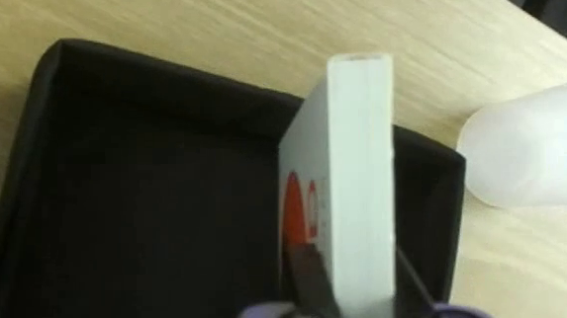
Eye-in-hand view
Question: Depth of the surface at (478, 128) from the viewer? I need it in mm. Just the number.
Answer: 352

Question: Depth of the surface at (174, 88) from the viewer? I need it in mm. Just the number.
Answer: 269

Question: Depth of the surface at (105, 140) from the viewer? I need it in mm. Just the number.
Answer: 299

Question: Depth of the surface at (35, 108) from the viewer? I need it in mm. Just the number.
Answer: 238

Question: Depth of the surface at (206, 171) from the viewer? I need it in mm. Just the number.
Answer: 313

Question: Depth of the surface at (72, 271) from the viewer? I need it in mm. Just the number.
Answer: 291

